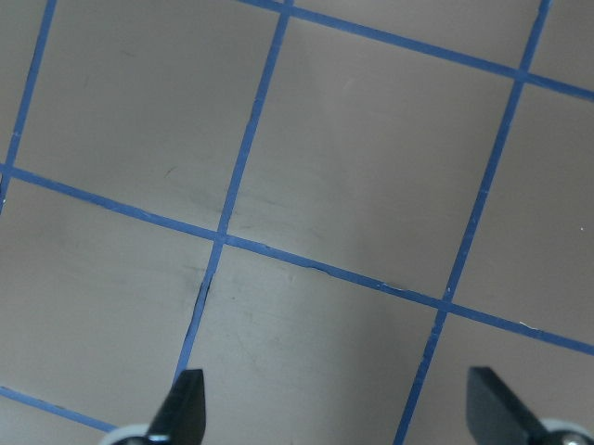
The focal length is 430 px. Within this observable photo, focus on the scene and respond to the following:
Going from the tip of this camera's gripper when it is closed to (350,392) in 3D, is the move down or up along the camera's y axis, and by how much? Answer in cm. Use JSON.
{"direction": "down", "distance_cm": 11.8}

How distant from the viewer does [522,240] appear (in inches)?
16.89

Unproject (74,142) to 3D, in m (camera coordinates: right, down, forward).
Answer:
(-0.237, -0.087, 0.454)

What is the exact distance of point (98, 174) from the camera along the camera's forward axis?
45.4 centimetres

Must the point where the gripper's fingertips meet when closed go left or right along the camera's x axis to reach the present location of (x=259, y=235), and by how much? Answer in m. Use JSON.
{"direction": "left", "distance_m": 0.054}

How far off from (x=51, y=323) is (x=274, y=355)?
0.804 feet

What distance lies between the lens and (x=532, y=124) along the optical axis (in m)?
0.422

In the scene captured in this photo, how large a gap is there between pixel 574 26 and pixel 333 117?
0.248 meters

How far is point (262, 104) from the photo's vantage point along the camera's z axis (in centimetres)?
43.8

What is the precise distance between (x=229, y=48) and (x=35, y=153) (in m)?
0.235

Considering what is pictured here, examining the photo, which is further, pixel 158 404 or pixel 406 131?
pixel 158 404

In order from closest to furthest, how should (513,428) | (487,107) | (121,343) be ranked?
(513,428)
(487,107)
(121,343)

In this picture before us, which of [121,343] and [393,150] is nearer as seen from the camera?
[393,150]

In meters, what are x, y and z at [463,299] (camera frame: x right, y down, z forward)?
(0.166, 0.077, 0.436)

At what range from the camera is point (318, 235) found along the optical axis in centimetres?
44.2

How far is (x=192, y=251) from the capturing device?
0.452 meters

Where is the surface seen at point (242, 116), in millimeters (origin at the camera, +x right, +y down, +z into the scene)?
(-58, -111, 441)

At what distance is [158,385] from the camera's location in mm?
463

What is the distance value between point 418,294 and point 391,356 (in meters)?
0.070

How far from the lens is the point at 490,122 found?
0.425 m

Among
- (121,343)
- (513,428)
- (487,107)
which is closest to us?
(513,428)

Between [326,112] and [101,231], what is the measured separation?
26.7cm

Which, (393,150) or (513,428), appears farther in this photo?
(393,150)

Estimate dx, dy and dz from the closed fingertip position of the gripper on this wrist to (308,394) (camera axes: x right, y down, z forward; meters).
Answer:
(-0.003, 0.122, 0.292)

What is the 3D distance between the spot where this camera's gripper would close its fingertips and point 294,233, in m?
0.288

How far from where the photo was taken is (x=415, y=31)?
42.5cm

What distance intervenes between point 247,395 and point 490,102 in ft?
1.277
